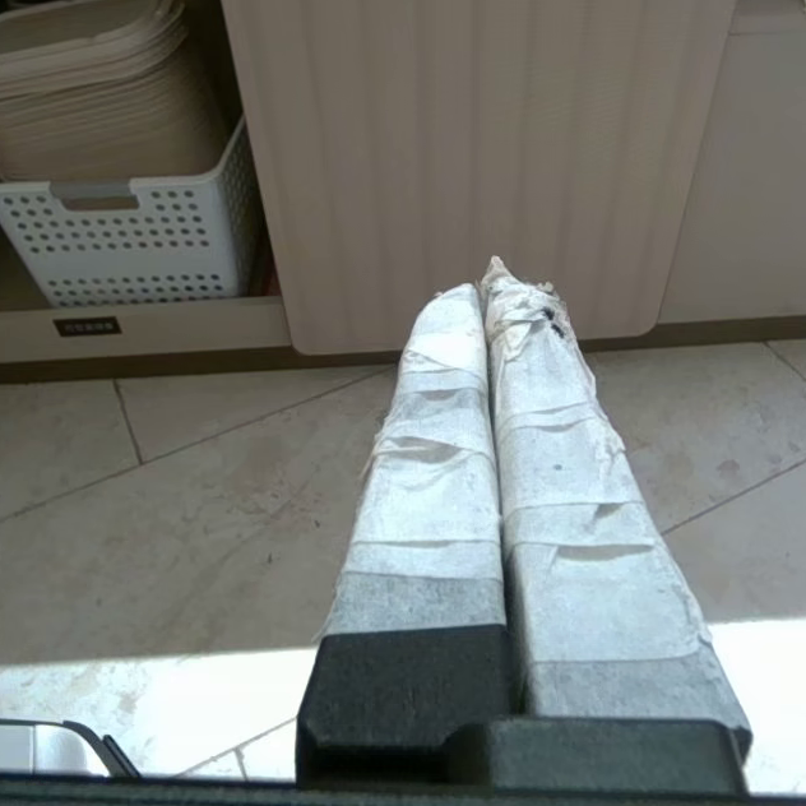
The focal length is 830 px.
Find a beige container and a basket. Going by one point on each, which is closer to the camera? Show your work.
Beige container: pixel (75, 80), depth ≈ 73.7 cm
Basket: pixel (143, 240), depth ≈ 84.9 cm
Compare the depths: 73.7 < 84.9
Closer to the camera: beige container
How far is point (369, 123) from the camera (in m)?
0.72
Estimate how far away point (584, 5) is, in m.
0.65
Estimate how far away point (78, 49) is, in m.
0.72
